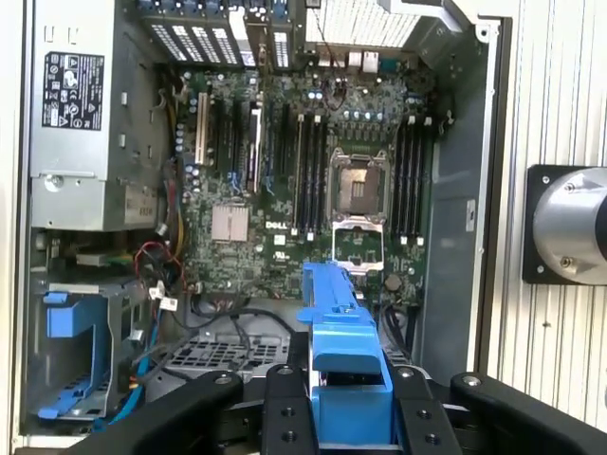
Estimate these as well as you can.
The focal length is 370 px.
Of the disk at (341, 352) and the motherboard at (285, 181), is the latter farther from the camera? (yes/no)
yes
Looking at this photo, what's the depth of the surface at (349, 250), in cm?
47.1 cm
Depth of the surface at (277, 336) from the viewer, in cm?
48.6 cm
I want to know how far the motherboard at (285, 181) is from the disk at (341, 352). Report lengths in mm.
379 mm
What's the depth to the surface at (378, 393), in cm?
9.5 cm
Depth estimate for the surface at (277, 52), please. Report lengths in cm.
41.2 cm
